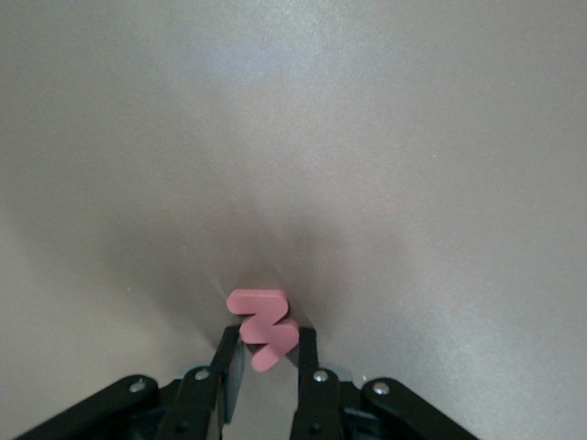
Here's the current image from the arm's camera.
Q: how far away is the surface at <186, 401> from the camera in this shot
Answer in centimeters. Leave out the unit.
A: 10.4
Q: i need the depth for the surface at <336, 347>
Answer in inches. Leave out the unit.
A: 6.2
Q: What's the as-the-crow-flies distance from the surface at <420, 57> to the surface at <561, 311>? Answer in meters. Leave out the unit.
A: 0.124
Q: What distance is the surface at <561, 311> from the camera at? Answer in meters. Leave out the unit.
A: 0.152
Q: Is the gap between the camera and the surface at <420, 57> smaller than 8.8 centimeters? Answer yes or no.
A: No
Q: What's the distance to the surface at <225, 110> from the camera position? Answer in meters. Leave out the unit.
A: 0.146
